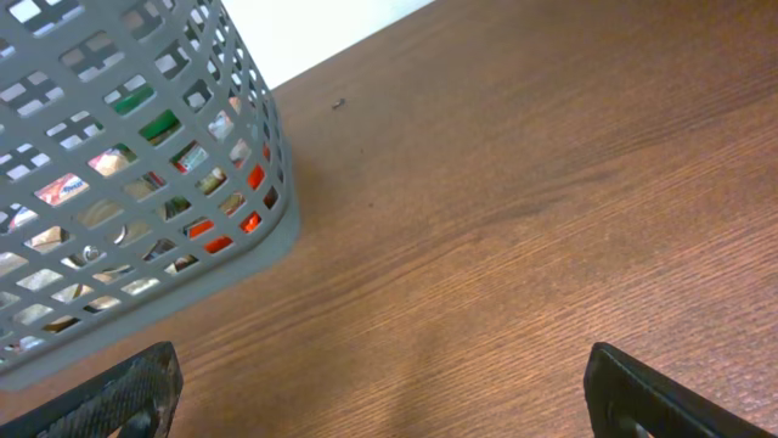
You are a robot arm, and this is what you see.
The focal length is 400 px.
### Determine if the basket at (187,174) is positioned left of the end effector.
yes

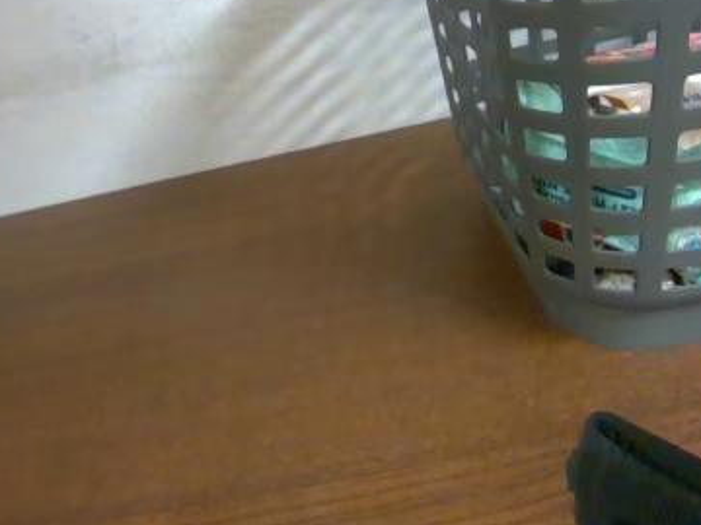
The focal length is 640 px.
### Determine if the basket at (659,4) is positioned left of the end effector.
no

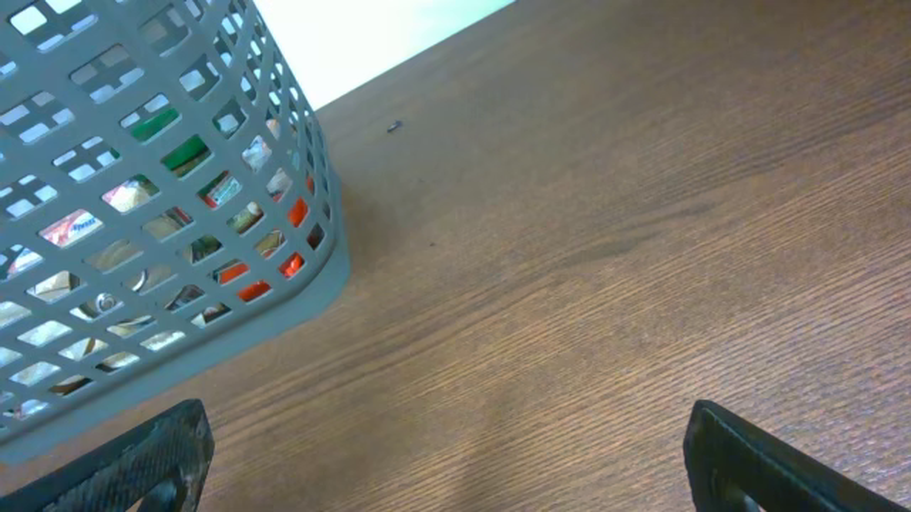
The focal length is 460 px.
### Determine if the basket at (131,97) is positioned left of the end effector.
yes

